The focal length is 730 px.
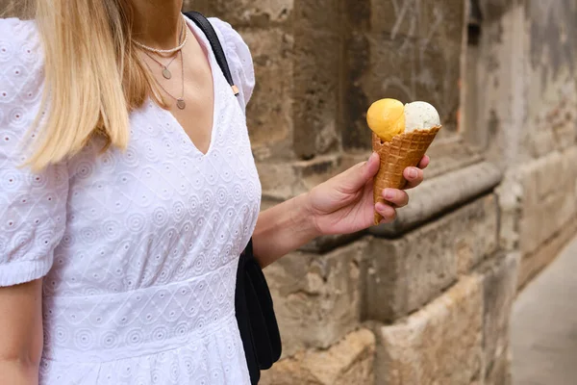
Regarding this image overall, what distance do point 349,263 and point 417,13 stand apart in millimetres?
1146

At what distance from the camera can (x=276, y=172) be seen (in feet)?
8.39

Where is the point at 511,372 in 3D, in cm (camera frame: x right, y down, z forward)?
(140, 113, 459)

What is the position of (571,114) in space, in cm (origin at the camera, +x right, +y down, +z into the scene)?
(338, -94, 871)

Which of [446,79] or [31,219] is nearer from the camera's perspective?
[31,219]

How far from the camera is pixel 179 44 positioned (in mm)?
1407

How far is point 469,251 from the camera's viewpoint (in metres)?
3.51

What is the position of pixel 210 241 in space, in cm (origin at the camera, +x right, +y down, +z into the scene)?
(-14, 9, 129)

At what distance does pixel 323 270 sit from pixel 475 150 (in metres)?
1.58

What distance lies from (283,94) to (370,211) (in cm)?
102

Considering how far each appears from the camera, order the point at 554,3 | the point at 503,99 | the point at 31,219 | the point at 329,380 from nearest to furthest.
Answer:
the point at 31,219 < the point at 329,380 < the point at 503,99 < the point at 554,3

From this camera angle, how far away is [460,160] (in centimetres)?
351

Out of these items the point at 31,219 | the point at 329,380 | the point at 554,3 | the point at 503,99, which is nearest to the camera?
the point at 31,219

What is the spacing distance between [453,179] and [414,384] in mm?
914

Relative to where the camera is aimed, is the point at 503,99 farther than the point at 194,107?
Yes

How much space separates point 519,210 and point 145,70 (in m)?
5.38

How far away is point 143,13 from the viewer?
128 centimetres

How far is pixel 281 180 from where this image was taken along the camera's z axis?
255cm

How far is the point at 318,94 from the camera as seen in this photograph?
2615 mm

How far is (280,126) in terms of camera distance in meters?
2.54

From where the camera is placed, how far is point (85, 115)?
1.06 m

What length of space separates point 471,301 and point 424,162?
2029mm

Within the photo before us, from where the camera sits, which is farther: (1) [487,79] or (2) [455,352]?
(1) [487,79]
